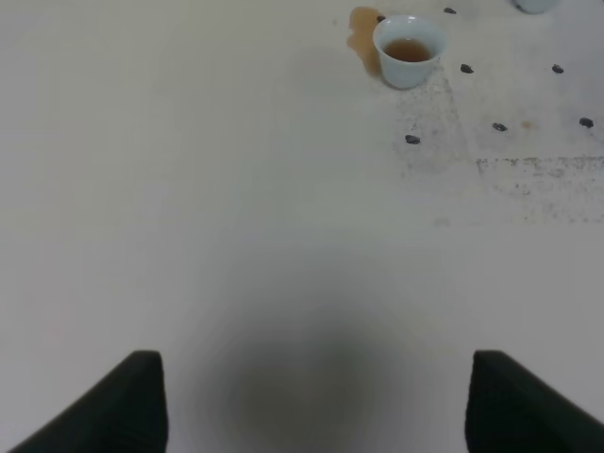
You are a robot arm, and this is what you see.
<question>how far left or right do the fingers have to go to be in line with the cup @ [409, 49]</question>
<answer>0.082 meters right.</answer>
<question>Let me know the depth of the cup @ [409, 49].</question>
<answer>0.471 meters.</answer>
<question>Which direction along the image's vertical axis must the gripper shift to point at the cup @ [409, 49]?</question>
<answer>Up.</answer>
